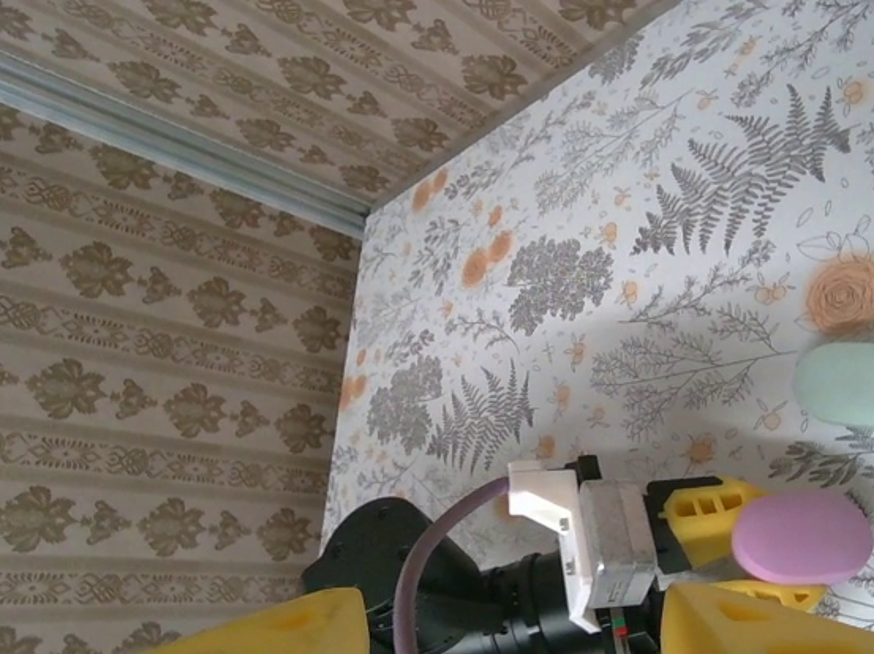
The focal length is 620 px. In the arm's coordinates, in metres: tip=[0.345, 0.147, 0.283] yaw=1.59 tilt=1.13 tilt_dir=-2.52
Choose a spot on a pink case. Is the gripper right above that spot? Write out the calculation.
Pink case: pixel (802, 537)
Spot straight below the gripper: right of the picture
Gap right in the picture ≈ -0.056 m
Gap up in the picture ≈ 0.037 m
Picture right, in the arm's axes = (cos(yaw), sin(yaw)) = (cos(1.59), sin(1.59)) = (-0.019, 1.000)
Picture up, in the arm's axes = (-sin(yaw), cos(yaw)) = (-1.000, -0.019)
Move = gap right * picture right + gap up * picture up = -0.056 * (-0.019, 1.000) + 0.037 * (-1.000, -0.019) = (-0.036, -0.057) m
Target = tip + move = (0.345, 0.147) + (-0.036, -0.057) = (0.309, 0.090) m
Distance to move = sqrt((-0.036)^2 + (-0.057)^2) = 0.067 m
Lined up (within 0.02 m)? 0.067 >= 0.02, so no
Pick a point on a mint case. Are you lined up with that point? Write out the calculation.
Mint case: pixel (858, 383)
Spot straight below the gripper: right of the picture
Gap right in the picture ≈ -0.024 m
Gap up in the picture ≈ 0.106 m
Picture right, in the arm's axes = (cos(yaw), sin(yaw)) = (cos(1.59), sin(1.59)) = (-0.019, 1.000)
Picture up, in the arm's axes = (-sin(yaw), cos(yaw)) = (-1.000, -0.019)
Move = gap right * picture right + gap up * picture up = -0.024 * (-0.019, 1.000) + 0.106 * (-1.000, -0.019) = (-0.106, -0.026) m
Target = tip + move = (0.345, 0.147) + (-0.106, -0.026) = (0.239, 0.121) m
Distance to move = sqrt((-0.106)^2 + (-0.026)^2) = 0.109 m
Lined up (within 0.02 m)? 0.109 >= 0.02, so no
